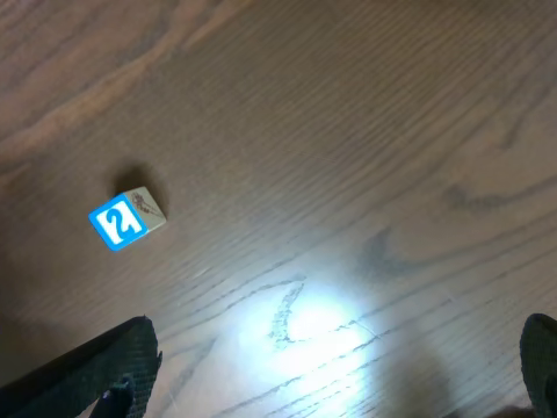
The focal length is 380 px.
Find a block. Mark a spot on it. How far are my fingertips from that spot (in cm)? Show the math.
Where the fingertips would meet: at (332, 345), depth ~ 9.5 cm
Block: at (129, 216), depth ~ 24.2 cm
Forward = object depth - fingertip depth = 24.2 - 9.5 = 14.7 cm
Right of the fingertips ~ -13.1 cm
Down from the fingertips ~ -2.9 cm
Distance = sqrt(forward**2 + right**2 + down**2) = sqrt(14.7**2 + (-13.1)**2 + (-2.9)**2) = 19.9 cm
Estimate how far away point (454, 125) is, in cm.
26.4
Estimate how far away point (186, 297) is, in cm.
28.6
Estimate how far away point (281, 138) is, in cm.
26.4
